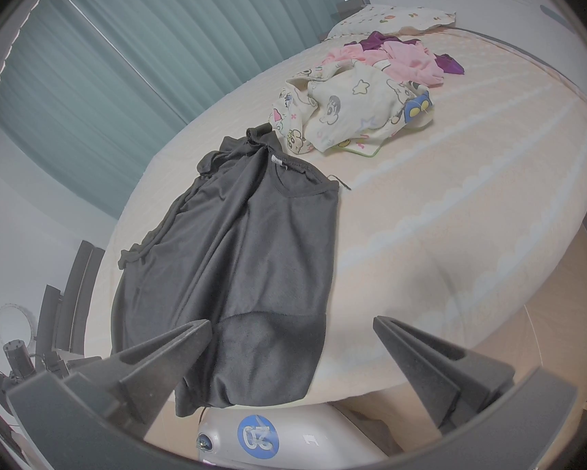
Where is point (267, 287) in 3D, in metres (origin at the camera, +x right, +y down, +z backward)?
(-0.024, 0.049, -0.160)

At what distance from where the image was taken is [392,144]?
0.189 metres

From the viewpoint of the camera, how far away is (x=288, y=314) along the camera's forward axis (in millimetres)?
138

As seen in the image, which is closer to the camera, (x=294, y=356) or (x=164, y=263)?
(x=294, y=356)

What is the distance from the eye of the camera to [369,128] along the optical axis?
175 millimetres

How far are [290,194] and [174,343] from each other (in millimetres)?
184

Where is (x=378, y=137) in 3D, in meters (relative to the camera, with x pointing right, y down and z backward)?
(0.101, -0.115, -0.182)

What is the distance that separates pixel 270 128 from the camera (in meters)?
0.256

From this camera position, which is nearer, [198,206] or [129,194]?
[198,206]

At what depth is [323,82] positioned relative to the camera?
196mm

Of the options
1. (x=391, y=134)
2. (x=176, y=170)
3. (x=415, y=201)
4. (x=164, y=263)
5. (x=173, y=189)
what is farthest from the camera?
(x=176, y=170)

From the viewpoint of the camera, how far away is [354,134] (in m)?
0.184

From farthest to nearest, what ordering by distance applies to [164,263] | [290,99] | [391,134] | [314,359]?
[164,263]
[290,99]
[391,134]
[314,359]

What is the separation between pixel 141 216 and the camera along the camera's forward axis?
472 millimetres

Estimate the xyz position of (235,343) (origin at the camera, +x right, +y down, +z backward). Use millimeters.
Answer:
(-53, 101, -145)

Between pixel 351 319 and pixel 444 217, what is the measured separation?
4.64 inches

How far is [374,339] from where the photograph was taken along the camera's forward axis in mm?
112

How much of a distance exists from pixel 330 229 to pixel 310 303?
0.069 m

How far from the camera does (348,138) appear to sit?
19.3cm

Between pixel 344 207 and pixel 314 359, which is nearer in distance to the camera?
pixel 314 359

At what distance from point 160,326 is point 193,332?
206 millimetres

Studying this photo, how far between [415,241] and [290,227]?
0.118 metres

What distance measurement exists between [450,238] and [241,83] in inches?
66.23
